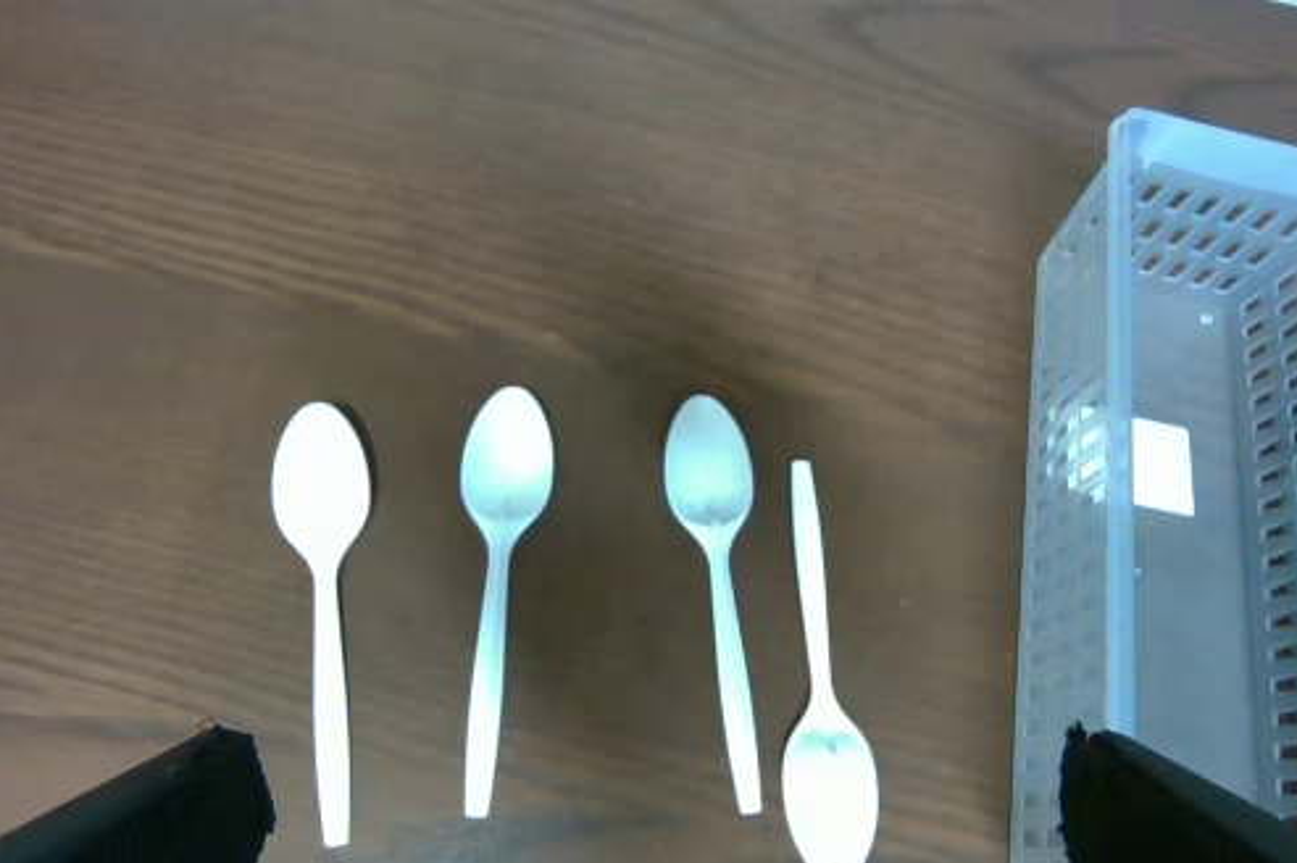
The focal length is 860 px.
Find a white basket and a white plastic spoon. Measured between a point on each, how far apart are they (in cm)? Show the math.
White basket: at (1253, 595), depth ~ 37.2 cm
White plastic spoon: at (322, 482), depth ~ 34.1 cm
Gap in the image plane ~ 39.9 cm
Depth gap = 37.2 - 34.1 = 3.1 cm
Total distance = sqrt(gap in the image plane**2 + depth gap**2) = sqrt(39.9**2 + 3.1**2) = 40.0 cm
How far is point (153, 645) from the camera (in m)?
0.319
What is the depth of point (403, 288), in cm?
38.7
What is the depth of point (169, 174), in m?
0.395
